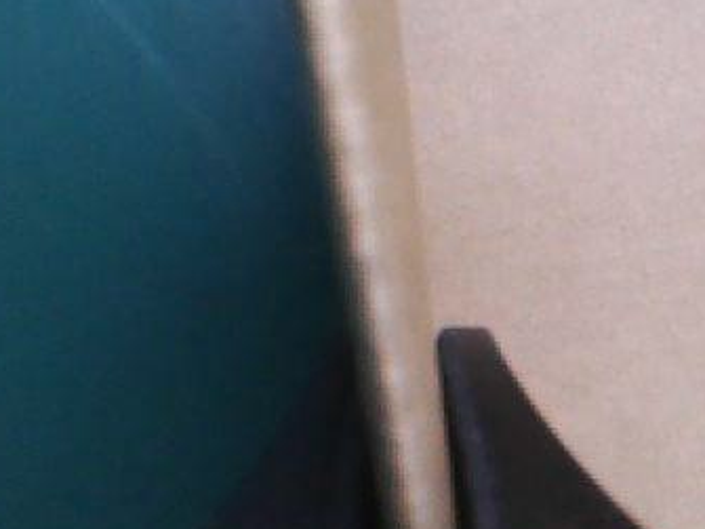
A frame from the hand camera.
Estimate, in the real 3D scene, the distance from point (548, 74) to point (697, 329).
5.3 centimeters
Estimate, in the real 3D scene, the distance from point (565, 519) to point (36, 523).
14.6 centimeters
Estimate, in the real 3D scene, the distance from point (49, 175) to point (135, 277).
2.4 centimeters
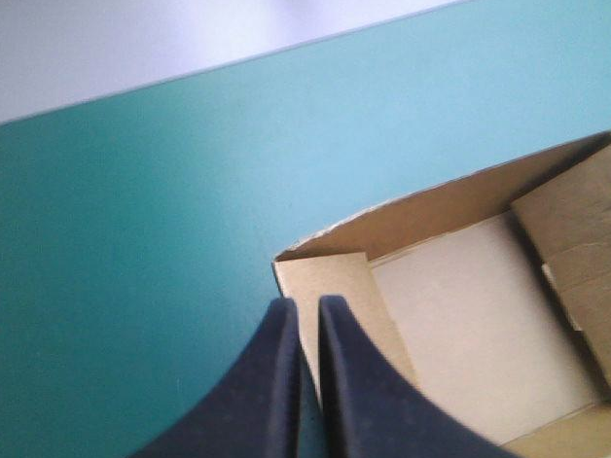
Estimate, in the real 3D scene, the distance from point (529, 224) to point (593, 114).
18.1 centimeters
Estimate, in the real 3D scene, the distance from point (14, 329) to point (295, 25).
43.8 centimeters
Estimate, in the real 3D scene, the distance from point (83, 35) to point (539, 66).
53.0 centimeters
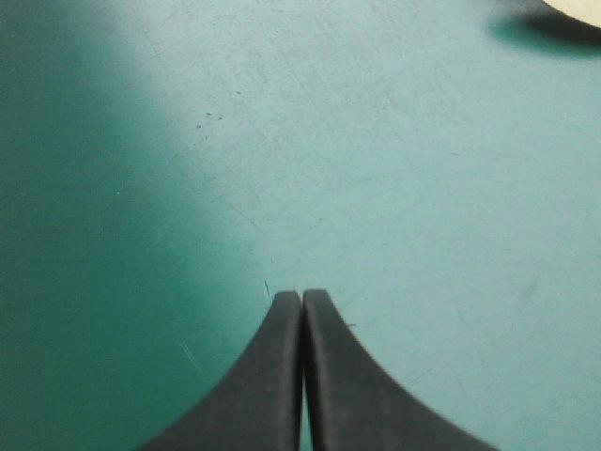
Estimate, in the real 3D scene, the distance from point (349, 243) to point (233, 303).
8.0 centimeters
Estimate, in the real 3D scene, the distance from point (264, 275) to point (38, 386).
13.7 centimeters
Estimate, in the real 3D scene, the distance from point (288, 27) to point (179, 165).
16.4 centimeters
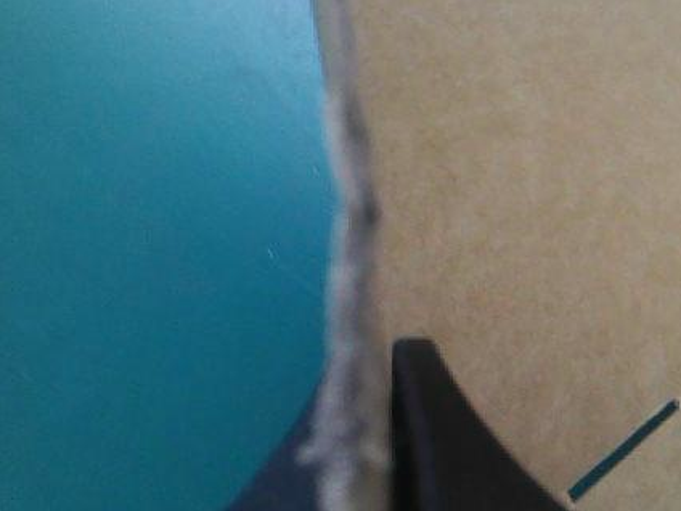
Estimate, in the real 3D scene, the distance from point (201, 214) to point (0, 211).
10.0 centimeters
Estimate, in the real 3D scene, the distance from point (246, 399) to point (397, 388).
25.2 centimeters
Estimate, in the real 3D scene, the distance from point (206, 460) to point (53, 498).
7.6 centimeters
